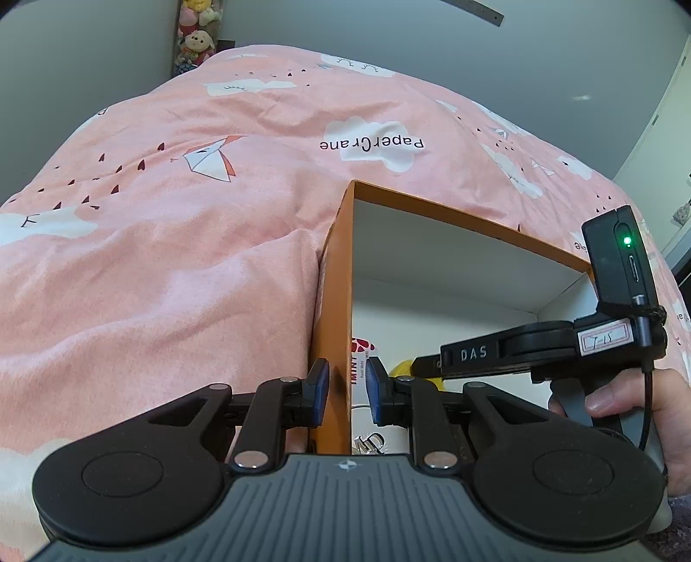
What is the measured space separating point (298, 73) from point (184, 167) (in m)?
0.493

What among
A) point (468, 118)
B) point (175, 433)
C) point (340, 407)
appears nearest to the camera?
point (175, 433)

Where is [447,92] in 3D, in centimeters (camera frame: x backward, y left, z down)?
(-98.7, -36.8, -72.0)

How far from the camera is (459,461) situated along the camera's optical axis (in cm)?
5.9

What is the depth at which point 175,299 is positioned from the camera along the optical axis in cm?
18.4

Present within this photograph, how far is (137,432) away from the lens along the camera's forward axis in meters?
0.061

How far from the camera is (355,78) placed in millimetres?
593

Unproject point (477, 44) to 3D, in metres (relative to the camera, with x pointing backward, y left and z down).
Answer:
(-1.429, -0.792, -1.484)

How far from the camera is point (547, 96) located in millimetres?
1577

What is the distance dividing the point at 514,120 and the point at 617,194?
122.9 centimetres

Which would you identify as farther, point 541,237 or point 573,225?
point 573,225

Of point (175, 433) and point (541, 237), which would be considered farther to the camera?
point (541, 237)

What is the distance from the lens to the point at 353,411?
0.766 ft

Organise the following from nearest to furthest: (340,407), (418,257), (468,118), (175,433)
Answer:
1. (175,433)
2. (340,407)
3. (418,257)
4. (468,118)

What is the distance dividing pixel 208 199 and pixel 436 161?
0.372m

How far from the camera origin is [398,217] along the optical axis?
0.849 ft

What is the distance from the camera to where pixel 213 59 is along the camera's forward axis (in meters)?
0.748

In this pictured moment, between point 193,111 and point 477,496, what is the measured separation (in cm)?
57.6

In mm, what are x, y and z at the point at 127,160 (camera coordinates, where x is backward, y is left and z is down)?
(-335, 297, -173)

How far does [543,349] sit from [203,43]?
212.1 cm

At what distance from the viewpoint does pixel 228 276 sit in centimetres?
21.0

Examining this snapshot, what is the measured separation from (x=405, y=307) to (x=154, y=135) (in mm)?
429

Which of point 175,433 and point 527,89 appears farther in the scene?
point 527,89
